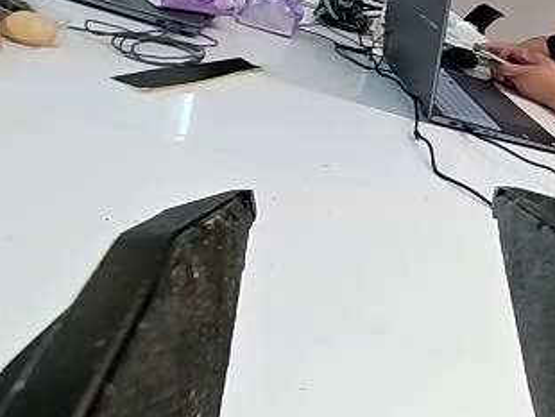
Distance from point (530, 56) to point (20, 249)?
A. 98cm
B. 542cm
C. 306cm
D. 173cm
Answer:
A. 98cm
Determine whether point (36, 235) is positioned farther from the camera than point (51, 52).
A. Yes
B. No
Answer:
B. No
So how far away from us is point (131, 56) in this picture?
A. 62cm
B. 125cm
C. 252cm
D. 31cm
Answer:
A. 62cm
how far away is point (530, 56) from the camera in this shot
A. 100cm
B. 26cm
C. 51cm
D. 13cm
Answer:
A. 100cm
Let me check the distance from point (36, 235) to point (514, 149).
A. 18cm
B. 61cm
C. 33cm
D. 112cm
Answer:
B. 61cm
